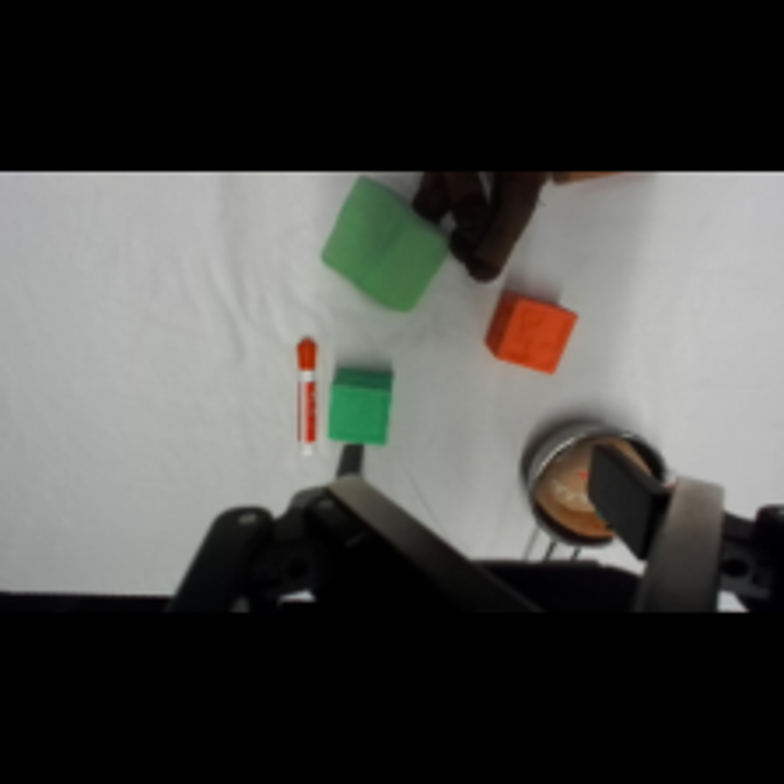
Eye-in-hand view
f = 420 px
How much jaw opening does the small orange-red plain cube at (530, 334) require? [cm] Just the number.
6.6

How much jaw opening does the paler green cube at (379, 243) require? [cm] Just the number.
9.4

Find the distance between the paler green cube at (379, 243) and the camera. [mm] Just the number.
346

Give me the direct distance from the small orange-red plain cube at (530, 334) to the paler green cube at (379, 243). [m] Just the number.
0.149

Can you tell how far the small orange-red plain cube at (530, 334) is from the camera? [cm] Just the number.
36.5

